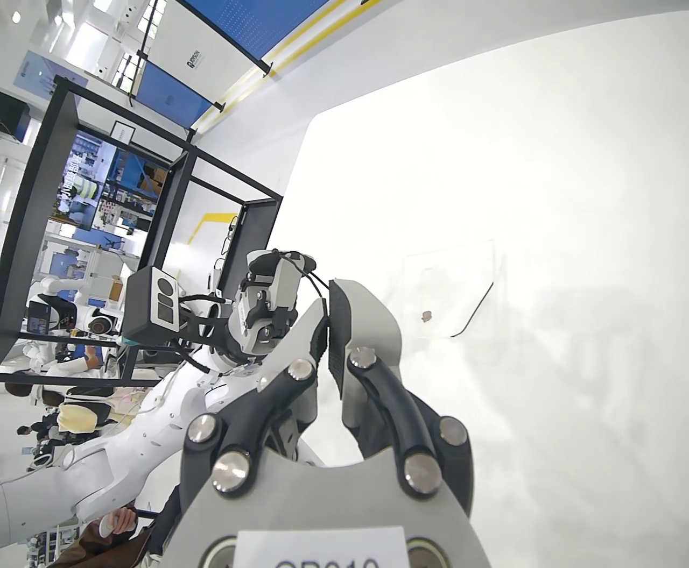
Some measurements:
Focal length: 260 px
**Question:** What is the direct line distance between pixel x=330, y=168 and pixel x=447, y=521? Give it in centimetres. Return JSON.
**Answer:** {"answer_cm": 52.9}

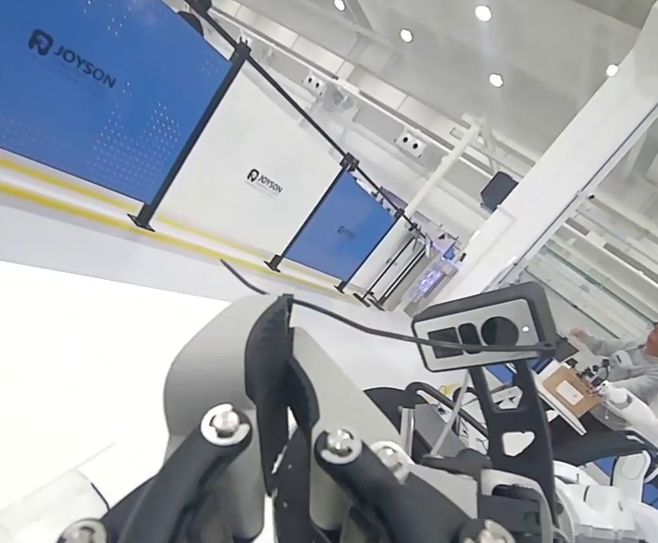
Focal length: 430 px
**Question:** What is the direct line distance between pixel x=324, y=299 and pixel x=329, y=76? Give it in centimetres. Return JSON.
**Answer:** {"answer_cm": 329.5}

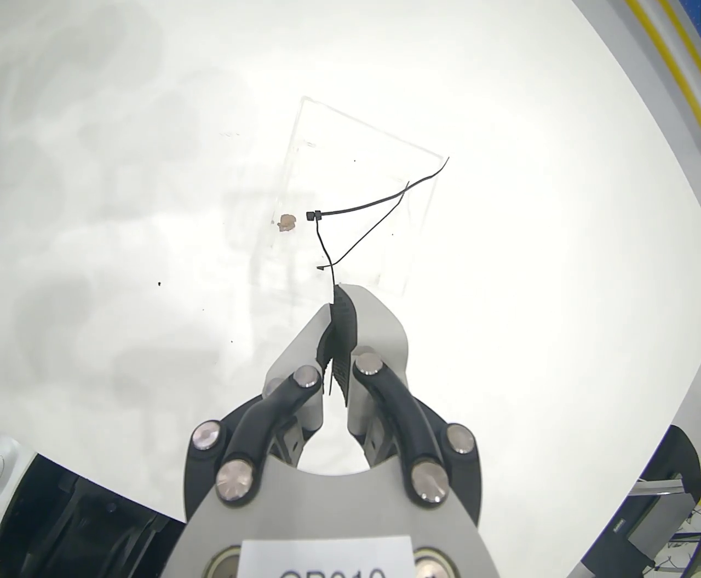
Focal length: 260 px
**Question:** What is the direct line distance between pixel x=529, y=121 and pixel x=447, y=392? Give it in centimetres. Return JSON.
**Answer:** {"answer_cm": 26.8}

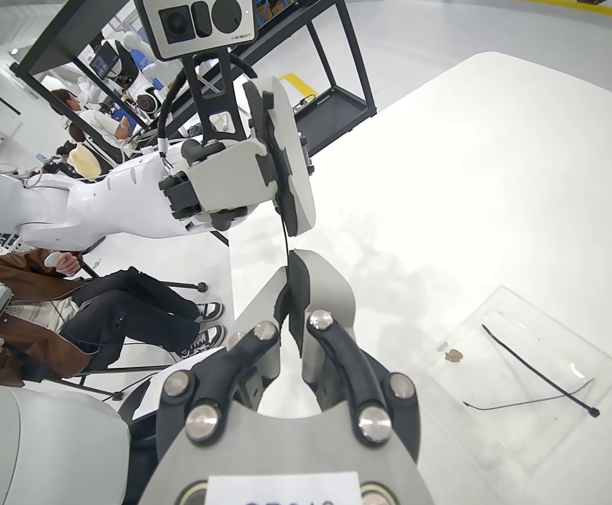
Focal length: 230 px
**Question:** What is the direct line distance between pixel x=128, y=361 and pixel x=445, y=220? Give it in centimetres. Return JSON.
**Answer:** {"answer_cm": 167.2}

